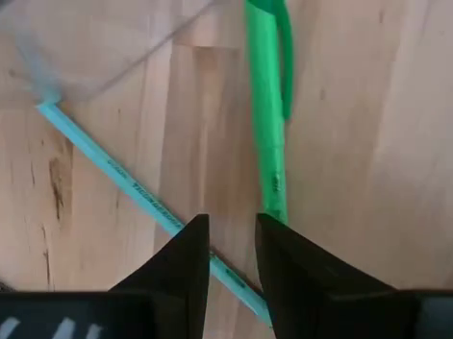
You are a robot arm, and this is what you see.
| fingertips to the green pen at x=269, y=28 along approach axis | 36 millimeters |
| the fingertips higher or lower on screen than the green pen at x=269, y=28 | lower |
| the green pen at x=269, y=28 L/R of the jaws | right |
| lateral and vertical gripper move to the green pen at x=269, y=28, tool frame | right: 14 millimeters, up: 66 millimeters |
